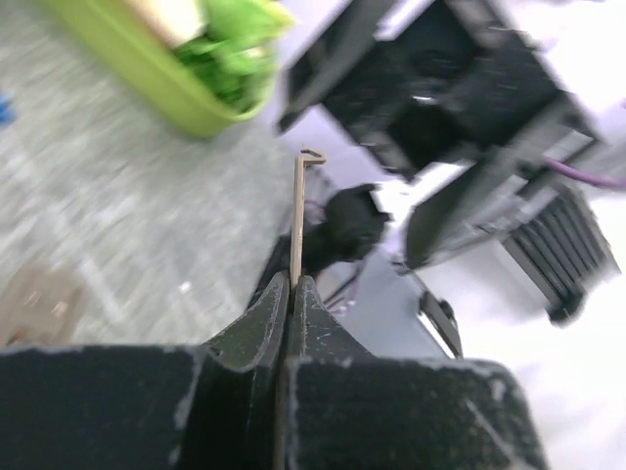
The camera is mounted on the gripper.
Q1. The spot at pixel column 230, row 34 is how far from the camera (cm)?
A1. approx. 50.5cm

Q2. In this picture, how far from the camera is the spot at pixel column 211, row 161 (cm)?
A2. approx. 53.9cm

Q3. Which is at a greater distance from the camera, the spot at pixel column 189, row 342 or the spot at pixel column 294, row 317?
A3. the spot at pixel column 189, row 342

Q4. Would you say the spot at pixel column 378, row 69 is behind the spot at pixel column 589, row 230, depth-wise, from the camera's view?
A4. nope

